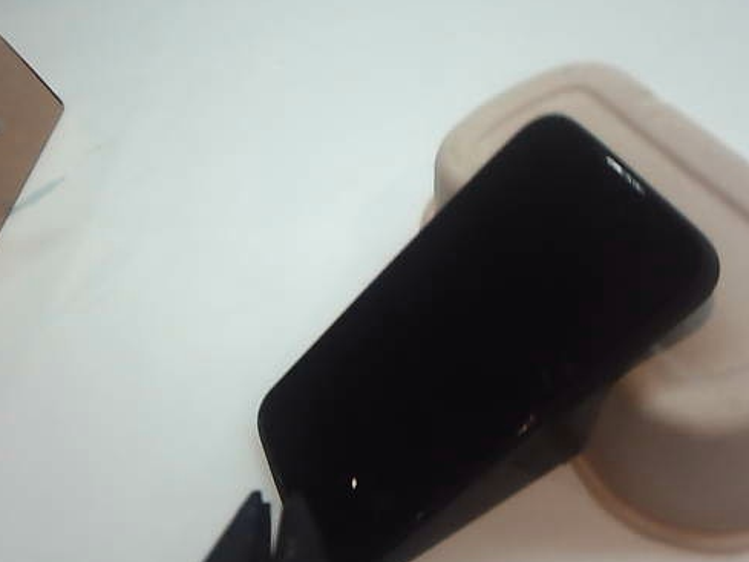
What is the forward (approach-axis) distance from the jaw tips to the tray at pixel (x=748, y=392), in millimeters?

75 millimetres

So is the tray at pixel (x=748, y=392) left of the fingers, or right of them?

right

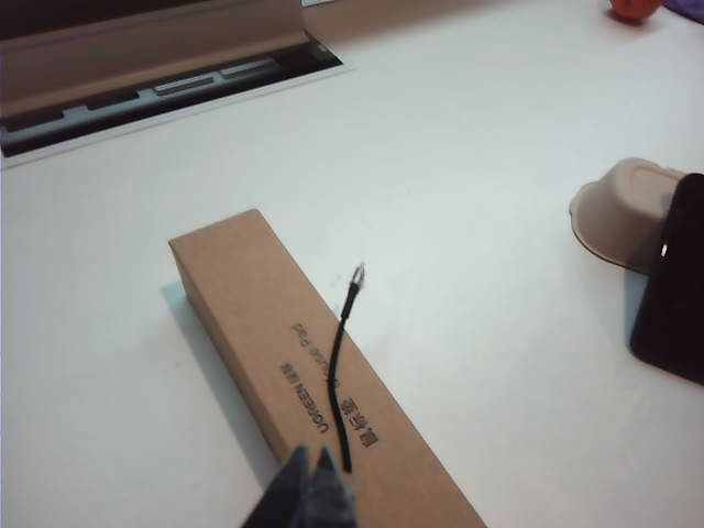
What is the forward (approach-axis) distance from the jaw tips to the cardboard box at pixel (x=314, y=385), in millimeters?

152 millimetres

So is the pale tray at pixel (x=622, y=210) left of the fingers, or right of them?

right

